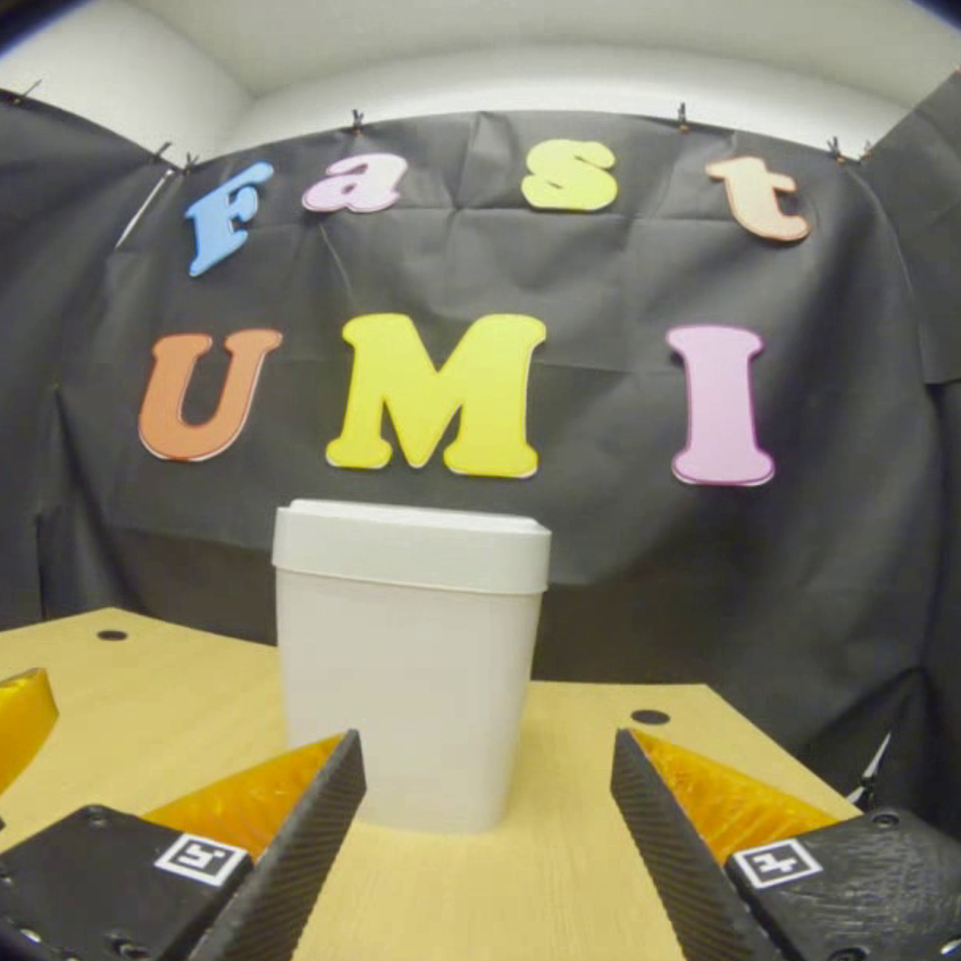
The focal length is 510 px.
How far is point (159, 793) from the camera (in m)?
0.316
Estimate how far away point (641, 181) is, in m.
0.778
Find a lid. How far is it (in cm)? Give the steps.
Location: (474, 552)
Edges: (275, 534), (547, 558)
Apparent size = sqrt((547 - 275)**2 + (558 - 534)**2) = 273 px
True size ~ 19.4 cm
Distance = focal length * true size / apparent size = 510 * 19.4 / 273 = 36.2 cm
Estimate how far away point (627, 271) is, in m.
0.782
